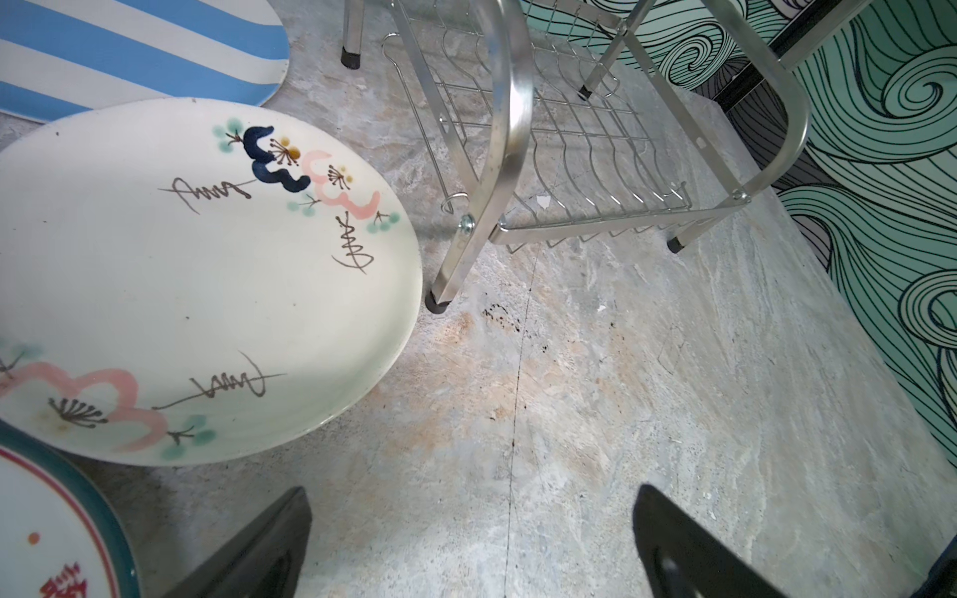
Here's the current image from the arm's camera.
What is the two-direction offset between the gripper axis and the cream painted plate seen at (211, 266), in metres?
0.139 m to the left, then 0.024 m up.

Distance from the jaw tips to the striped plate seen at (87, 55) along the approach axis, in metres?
0.188 m.

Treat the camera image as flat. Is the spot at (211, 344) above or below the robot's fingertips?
Above.

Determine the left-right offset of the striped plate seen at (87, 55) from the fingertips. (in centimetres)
23.0 cm to the left.

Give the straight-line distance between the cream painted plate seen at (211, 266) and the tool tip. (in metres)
0.181 m.

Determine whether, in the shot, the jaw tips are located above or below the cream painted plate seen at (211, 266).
Below.

